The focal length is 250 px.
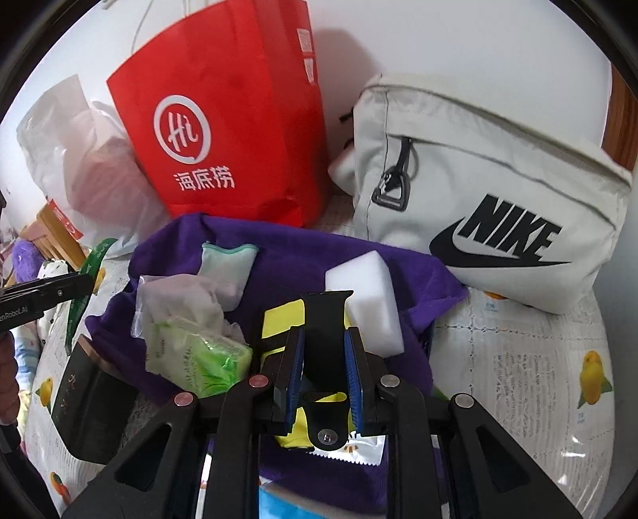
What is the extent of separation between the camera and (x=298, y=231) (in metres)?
0.24

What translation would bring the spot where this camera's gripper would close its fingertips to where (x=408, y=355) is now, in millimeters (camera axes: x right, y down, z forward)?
(58, 23, 30)

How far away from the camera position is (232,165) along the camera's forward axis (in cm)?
21.7

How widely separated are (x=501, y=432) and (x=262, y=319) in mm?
175

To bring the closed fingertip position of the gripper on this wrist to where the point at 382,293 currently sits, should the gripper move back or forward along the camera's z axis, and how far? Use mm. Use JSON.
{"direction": "forward", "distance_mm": 41}

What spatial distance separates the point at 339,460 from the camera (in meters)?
0.13

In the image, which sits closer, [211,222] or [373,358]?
[373,358]

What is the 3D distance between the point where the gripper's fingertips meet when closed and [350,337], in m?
0.02

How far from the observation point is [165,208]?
32.6 centimetres

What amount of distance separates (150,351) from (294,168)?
0.21 meters

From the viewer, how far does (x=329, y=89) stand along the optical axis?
0.25 meters

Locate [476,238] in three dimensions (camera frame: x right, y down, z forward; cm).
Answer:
(12.5, -2.7, 17.2)

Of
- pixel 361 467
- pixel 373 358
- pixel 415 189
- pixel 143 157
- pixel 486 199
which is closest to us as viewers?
pixel 373 358

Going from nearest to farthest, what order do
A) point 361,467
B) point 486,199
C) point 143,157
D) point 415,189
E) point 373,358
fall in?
point 373,358
point 361,467
point 486,199
point 415,189
point 143,157

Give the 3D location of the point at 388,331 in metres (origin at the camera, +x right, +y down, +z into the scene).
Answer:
(0.042, 0.039, 0.153)

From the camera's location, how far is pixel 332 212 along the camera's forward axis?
318 millimetres

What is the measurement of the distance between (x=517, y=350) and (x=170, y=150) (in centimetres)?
41.6

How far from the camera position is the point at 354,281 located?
0.19m

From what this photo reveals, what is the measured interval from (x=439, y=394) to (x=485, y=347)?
6.3 cm

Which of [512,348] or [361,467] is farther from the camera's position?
[512,348]

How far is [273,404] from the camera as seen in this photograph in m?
0.07

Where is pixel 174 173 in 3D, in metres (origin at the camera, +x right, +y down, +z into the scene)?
(-0.184, -0.120, 0.243)

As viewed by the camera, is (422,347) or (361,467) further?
(422,347)

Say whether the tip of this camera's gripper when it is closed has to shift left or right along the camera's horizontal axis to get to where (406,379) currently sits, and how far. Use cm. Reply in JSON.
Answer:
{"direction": "right", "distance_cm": 5.5}

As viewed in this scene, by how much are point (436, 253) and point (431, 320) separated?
0.208ft

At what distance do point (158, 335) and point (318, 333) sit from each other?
12.8 cm

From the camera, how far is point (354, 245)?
22.3 centimetres
